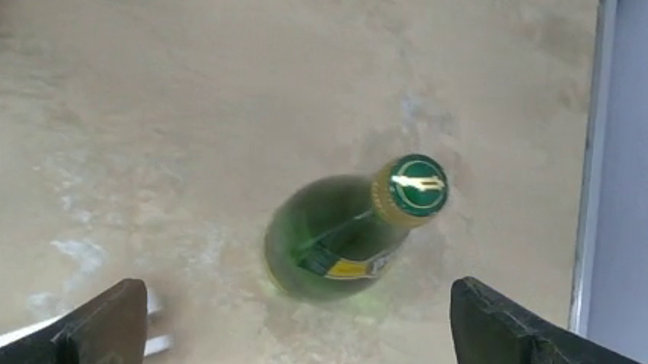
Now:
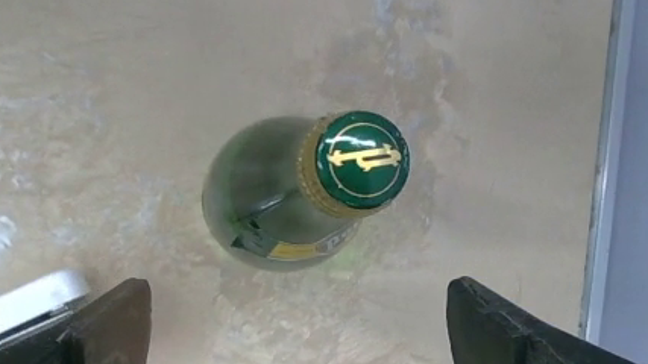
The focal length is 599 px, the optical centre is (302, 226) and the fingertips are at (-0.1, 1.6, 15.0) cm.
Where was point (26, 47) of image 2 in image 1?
[132, 116]
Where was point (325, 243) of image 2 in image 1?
[373, 263]
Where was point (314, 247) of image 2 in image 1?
[364, 267]
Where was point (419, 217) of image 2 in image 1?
[430, 278]
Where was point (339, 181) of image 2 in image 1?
[403, 195]
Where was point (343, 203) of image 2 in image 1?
[405, 211]
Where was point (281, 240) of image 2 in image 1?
[342, 257]
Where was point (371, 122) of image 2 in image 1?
[425, 161]
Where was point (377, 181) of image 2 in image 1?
[428, 198]
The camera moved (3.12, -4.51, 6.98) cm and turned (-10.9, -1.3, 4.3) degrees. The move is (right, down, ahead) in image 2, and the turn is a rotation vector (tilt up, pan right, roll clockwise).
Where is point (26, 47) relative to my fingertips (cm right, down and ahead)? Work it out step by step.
In image 1: (132, 116)
Lens distortion: small
With the camera's turn undone = (132, 116) rotated by (10.9, 1.3, -4.3) degrees = (125, 7)
Parallax in x = 125 - 26 = 99 px
Pixels from centre = 125 - 302 = -177 px
Depth = (focal length * move right - pixels from centre * move ahead) / parallax = (599 * 3.12 - (-177) * 6.98) / 99 = (1868.88 - (-1235.46)) / 99 = 3104.34 / 99 = 31.4 cm
Right of the camera: about -14.7 cm
Down from the camera: about -9.5 cm
Offset = (right, down, depth) - fingertips = (-14.7, -9.5, 31.4) - (-0.1, 1.6, 15.0) = (-14.6, -11.1, 16.4) cm
If I closed now, would that point be between the fingertips? no
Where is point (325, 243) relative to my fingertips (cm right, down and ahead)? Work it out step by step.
In image 1: (373, 263)
Lens distortion: small
With the camera's turn undone = (373, 263) rotated by (10.9, 1.3, -4.3) degrees = (386, 143)
Parallax in y = 143 - 243 = -100 px
Pixels from centre = 143 - 226 = -83 px
Depth = (focal length * move down - pixels from centre * move ahead) / parallax = (599 * (-4.51) - (-83) * 6.98) / (-100) = (-2701.49 - (-579.34)) / (-100) = -2122.15 / (-100) = 21.2 cm
Right of the camera = (x - centre x) * depth / focal length = (325 - 302) * 21.2 / 599 = 0.8 cm
Down from the camera = (y - centre y) * depth / focal length = (243 - 226) * 21.2 / 599 = 0.6 cm
Offset = (right, down, depth) - fingertips = (0.8, 0.6, 21.2) - (-0.1, 1.6, 15.0) = (0.9, -1.0, 6.2) cm
If I closed now, would that point be between the fingertips? no
